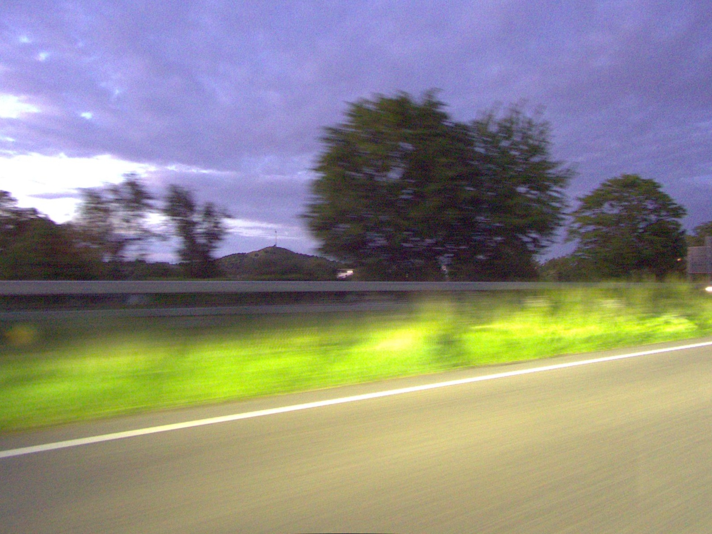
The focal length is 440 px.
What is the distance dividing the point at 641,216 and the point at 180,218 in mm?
42044

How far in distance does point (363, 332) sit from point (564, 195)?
21.4 meters

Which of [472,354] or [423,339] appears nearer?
[472,354]

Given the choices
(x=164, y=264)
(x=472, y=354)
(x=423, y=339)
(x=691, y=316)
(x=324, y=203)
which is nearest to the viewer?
(x=472, y=354)

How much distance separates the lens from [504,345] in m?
7.32

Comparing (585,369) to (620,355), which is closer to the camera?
(585,369)

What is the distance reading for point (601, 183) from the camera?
39105 millimetres

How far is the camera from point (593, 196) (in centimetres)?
3802

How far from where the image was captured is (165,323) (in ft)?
21.3

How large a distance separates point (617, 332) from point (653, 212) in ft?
127

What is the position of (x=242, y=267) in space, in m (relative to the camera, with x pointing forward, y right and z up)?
(42.20, -10.96, -0.05)

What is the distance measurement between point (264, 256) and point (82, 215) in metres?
12.4

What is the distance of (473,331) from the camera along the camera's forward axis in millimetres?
8213

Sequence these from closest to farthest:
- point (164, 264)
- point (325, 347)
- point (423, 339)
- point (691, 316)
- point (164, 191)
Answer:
point (325, 347) → point (423, 339) → point (691, 316) → point (164, 191) → point (164, 264)

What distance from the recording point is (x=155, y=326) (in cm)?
641

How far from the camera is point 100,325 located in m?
6.13

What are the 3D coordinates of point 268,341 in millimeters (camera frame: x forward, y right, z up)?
(6789, -1374, -1106)

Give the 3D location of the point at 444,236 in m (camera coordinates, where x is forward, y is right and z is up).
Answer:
(25.59, 5.12, 1.70)

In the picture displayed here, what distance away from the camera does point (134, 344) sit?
5.17 meters

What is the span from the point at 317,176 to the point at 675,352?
641 inches

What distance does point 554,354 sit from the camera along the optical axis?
7.71 meters

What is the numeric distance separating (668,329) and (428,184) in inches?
587

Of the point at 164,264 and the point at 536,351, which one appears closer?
the point at 536,351
